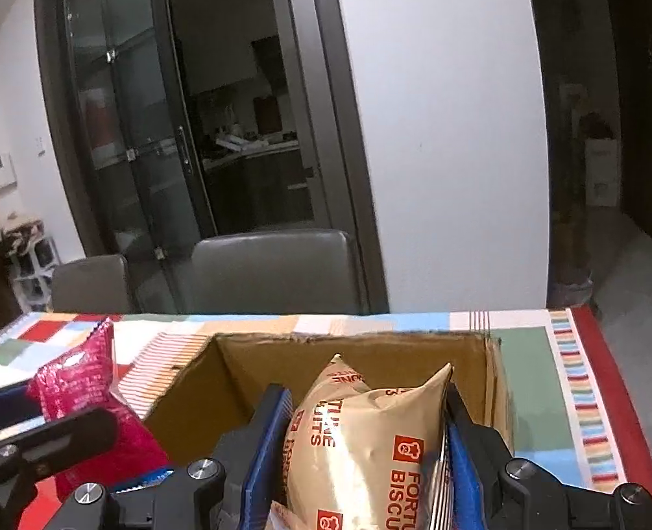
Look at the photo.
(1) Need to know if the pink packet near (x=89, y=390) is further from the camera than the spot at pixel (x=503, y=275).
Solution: No
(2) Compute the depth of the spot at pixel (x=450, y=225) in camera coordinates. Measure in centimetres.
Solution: 129.0 centimetres
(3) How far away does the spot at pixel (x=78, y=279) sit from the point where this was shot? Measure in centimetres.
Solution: 91.9 centimetres
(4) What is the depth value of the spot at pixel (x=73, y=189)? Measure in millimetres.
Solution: 1773 millimetres
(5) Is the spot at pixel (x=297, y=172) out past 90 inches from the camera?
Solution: Yes
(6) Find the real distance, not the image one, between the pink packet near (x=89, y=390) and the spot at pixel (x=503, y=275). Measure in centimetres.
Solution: 137.2 centimetres
